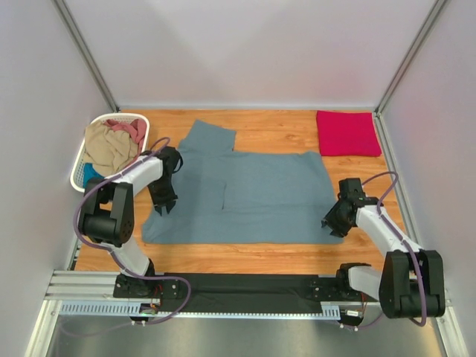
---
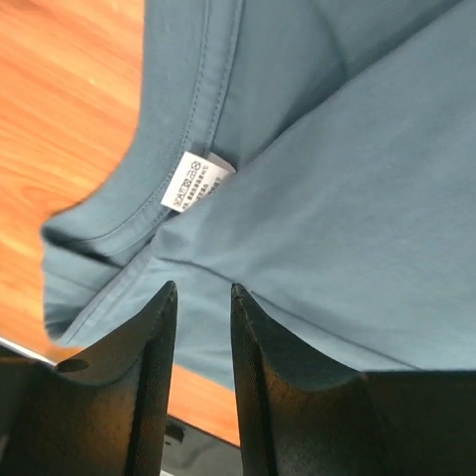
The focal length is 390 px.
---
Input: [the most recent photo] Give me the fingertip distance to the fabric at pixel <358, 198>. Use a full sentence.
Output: Measured at the fingertips, my distance to the fabric at pixel <358, 198> is 6.8 centimetres.
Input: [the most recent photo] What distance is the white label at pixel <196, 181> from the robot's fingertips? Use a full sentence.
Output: The straight-line distance between the gripper tips and the white label at pixel <196, 181> is 4.4 centimetres.
